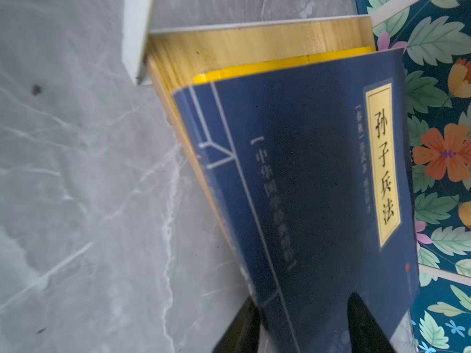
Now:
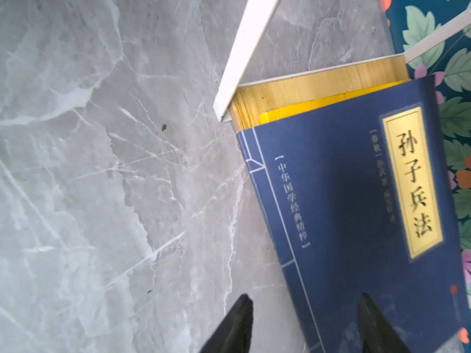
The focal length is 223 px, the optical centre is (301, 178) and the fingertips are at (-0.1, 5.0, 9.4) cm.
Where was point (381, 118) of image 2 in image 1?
[364, 92]
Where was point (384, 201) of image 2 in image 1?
[364, 191]
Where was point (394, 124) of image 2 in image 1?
[373, 100]
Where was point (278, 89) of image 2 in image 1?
[220, 43]
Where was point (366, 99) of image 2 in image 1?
[338, 67]
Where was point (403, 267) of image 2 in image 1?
[375, 258]
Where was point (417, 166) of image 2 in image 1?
[386, 149]
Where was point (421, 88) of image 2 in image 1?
[394, 60]
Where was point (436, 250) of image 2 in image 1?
[397, 233]
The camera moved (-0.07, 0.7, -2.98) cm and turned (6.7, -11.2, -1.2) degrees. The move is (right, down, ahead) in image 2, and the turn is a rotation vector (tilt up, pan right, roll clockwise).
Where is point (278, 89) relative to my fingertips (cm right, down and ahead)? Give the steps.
Same point in image 1: (220, 43)
Lens distortion: small
Without the rotation = (220, 43) rotated by (-6.7, 11.2, 1.2) degrees = (272, 81)
Parallax in y = 81 - 89 = -8 px, too small to triangulate
Depth ≈ 16.1 cm
Right of the camera ≈ -1.7 cm
Down from the camera ≈ -6.0 cm
From the fingertips = (right, down, depth) - fingertips = (-1.7, -6.0, 16.1) - (-0.1, 5.0, 9.4) = (-1.6, -11.0, 6.7) cm
Would closing now pinch that exact spot? no
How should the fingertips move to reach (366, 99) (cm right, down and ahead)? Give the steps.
Same point in image 1: (338, 67)
Lens distortion: small
Without the rotation = (338, 67) rotated by (-6.7, 11.2, 1.2) degrees = (384, 94)
Parallax in x = 384 - 366 = 18 px
Pixels from centre = 384 - 301 = 83 px
Depth = (focal length · move right - pixels from centre · move ahead) / parallax = (223 · (-0.07) - 83 · (-2.98)) / 18 = (-15.61 - (-247.34)) / 18 = 231.73 / 18 = 12.9 cm
Right of the camera ≈ 3.7 cm
Down from the camera ≈ -4.2 cm
From the fingertips = (right, down, depth) - fingertips = (3.7, -4.2, 12.9) - (-0.1, 5.0, 9.4) = (3.8, -9.2, 3.5) cm
Would closing now pinch that exact spot? no
